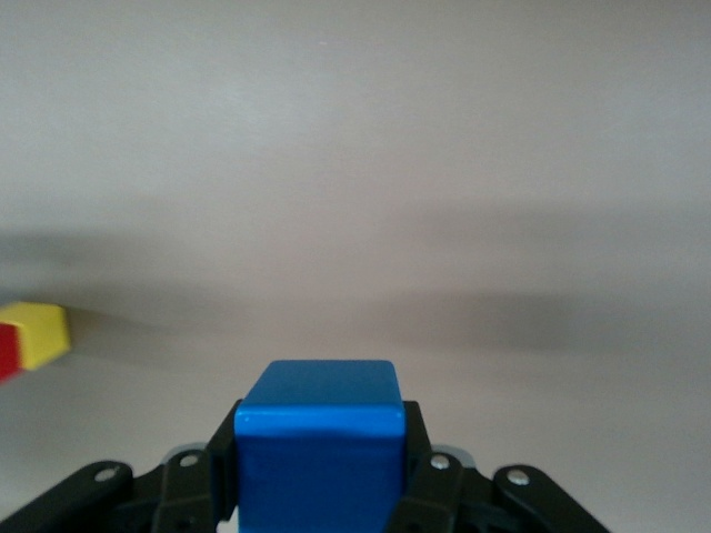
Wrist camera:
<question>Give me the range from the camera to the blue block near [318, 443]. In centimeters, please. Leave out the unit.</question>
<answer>12.5</answer>
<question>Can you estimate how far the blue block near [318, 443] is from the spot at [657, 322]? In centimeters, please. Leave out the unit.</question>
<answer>38.1</answer>
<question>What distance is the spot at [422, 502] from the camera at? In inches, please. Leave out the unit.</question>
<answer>3.6</answer>
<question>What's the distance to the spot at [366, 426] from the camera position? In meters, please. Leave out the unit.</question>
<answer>0.125</answer>
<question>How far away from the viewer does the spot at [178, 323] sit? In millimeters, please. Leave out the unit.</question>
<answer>437</answer>
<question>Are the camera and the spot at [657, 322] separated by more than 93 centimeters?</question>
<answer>Nope.</answer>
